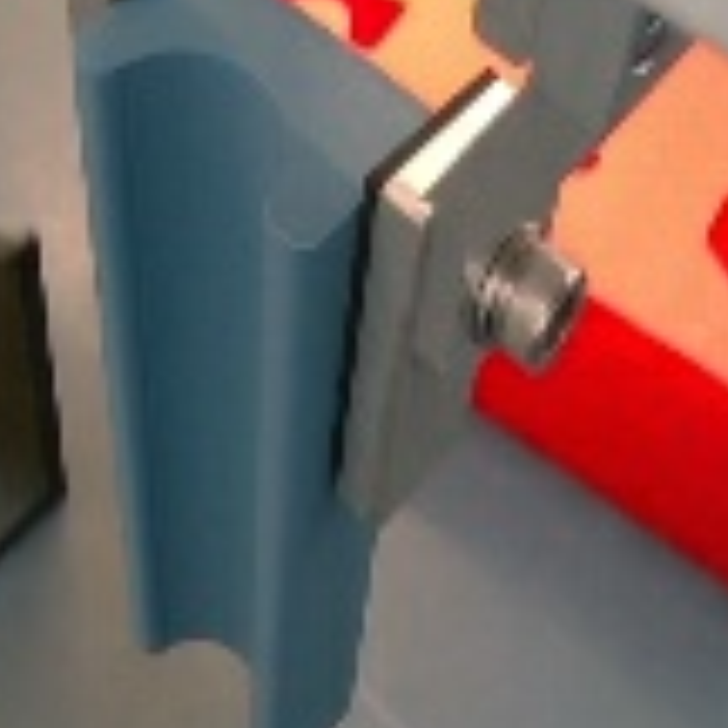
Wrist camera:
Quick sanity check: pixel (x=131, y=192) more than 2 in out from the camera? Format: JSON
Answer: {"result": true}
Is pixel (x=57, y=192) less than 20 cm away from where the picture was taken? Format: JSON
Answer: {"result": false}
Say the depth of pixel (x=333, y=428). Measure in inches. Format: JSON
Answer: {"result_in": 5.1}
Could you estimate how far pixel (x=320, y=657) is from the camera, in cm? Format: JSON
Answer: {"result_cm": 16.4}
